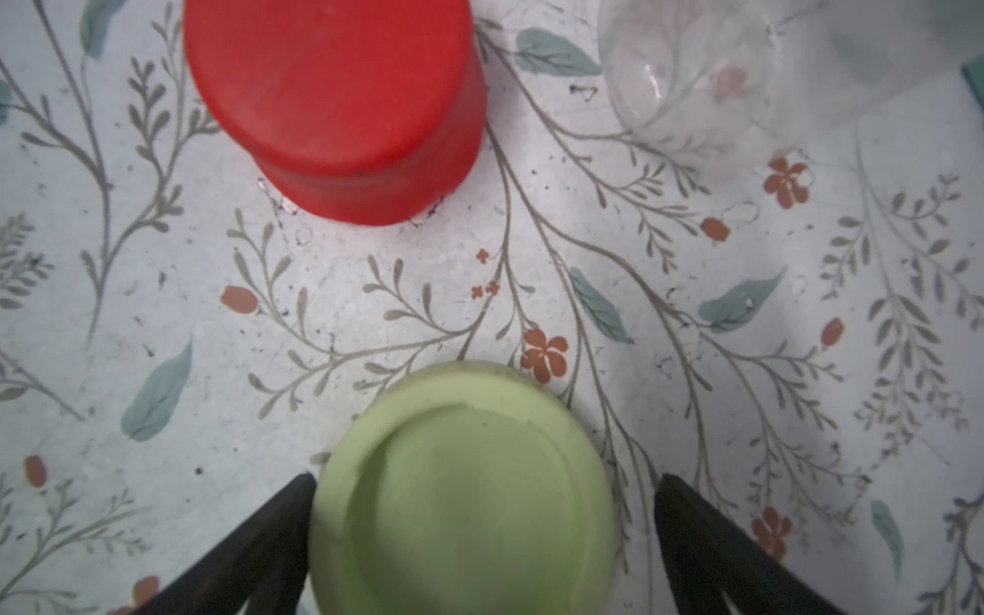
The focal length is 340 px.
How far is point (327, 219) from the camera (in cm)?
10.5
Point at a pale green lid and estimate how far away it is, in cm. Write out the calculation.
Location: (463, 515)
Opposite edges: (318, 488), (609, 488)
Size in the image = 609 − 318 = 291 px
True size ≈ 7.4 cm
Distance from the camera = focal length × true size / size in the image = 340 × 7.4 / 291 = 8.6 cm
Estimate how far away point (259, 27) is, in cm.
7.5
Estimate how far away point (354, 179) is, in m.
0.081
